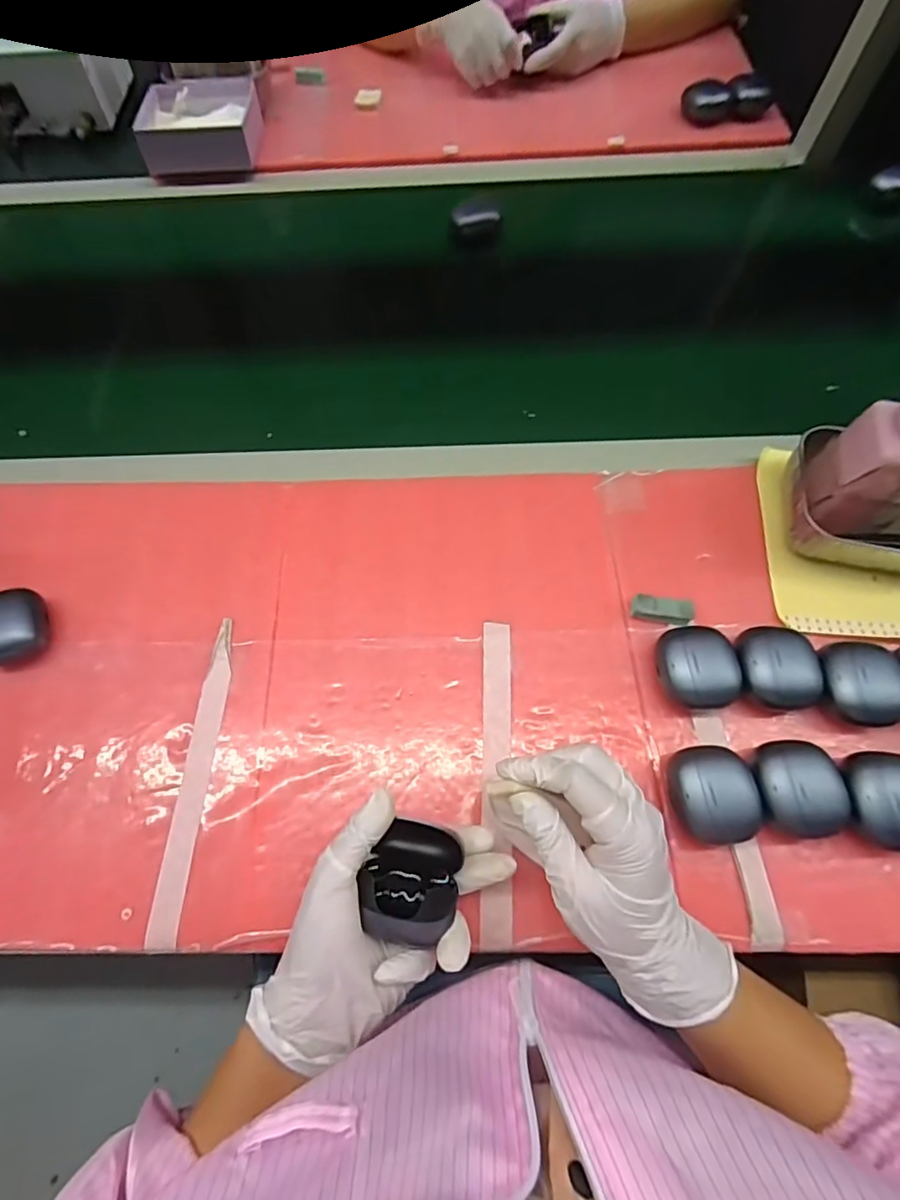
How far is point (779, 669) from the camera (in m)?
0.358
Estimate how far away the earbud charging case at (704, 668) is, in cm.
37.5
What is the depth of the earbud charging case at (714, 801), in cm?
34.2
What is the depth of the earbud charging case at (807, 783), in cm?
34.3
